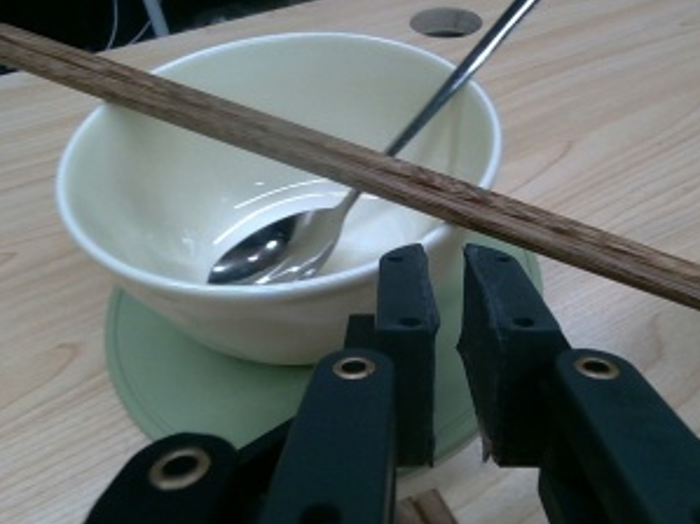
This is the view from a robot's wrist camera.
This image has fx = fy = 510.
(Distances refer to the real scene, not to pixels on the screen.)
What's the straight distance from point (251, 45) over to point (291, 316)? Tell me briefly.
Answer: They're about 118 millimeters apart.
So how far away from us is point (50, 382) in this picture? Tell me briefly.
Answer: I'd estimate 179 millimeters.
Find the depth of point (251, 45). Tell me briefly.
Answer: The camera is 182 millimeters from point (251, 45).
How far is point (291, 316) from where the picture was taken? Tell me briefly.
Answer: 107 millimeters from the camera.
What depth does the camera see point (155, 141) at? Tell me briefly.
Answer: Looks like 176 millimeters.
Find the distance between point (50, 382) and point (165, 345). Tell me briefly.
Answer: My estimate is 40 millimeters.
